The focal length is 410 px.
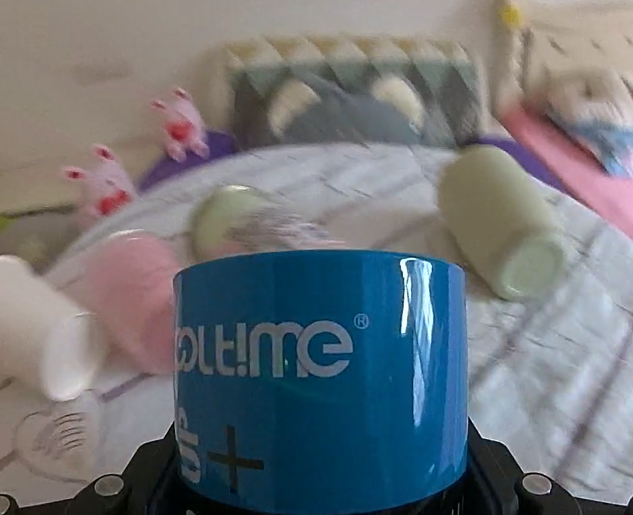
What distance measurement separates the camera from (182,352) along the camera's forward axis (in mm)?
77

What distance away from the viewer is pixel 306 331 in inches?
2.56

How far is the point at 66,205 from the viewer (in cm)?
104.3

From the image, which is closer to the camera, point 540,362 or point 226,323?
point 226,323

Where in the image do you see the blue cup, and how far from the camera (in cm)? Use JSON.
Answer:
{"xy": [322, 379], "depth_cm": 6.4}

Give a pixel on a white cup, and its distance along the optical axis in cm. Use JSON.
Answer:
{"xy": [24, 335], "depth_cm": 17.6}

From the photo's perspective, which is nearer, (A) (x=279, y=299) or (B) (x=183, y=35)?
(A) (x=279, y=299)

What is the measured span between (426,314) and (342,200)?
12.43 inches

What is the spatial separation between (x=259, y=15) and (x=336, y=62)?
31.5 centimetres

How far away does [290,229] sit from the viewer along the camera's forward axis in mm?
221

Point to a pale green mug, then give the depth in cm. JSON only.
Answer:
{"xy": [503, 234], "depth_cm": 24.1}

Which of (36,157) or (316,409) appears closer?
(316,409)

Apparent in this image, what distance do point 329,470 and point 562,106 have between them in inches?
48.45

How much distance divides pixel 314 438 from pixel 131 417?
17.2cm

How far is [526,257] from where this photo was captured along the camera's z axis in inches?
9.27

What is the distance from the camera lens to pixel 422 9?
103.5cm

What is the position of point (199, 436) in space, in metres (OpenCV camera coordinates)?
(-0.022, 0.033, 0.069)

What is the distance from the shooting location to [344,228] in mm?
339

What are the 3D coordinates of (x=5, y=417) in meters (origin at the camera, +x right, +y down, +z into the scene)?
(-0.191, 0.092, 0.185)

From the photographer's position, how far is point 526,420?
18.3cm
